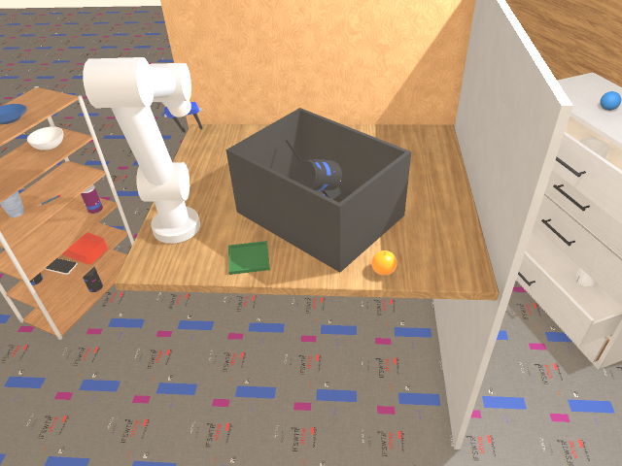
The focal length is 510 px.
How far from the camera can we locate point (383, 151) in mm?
1415

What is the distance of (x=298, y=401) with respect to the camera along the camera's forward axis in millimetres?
1957

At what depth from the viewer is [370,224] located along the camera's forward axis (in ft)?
4.47

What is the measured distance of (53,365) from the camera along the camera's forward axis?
6.962 feet

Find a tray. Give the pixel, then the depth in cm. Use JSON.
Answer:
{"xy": [248, 257], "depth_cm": 139.5}

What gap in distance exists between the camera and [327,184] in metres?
1.35

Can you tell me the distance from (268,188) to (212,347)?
1042mm

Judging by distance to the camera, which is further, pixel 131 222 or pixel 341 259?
pixel 131 222

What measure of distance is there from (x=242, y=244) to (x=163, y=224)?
0.23 metres

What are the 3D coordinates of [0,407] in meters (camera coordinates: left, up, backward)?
(1.200, -0.674, -1.987)

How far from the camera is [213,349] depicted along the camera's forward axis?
2.15 m

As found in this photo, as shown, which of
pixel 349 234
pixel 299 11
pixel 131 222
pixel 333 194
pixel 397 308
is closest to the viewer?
pixel 349 234

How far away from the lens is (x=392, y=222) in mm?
1462

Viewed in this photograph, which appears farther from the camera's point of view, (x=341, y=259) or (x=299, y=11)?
(x=299, y=11)

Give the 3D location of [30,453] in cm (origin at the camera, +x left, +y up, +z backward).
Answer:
(100.5, -79.2, -184.3)

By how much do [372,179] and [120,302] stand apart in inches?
61.69

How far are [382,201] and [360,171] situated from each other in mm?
196

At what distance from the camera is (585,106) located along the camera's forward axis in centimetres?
183.1

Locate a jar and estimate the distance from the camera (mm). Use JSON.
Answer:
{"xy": [318, 174], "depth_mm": 1311}
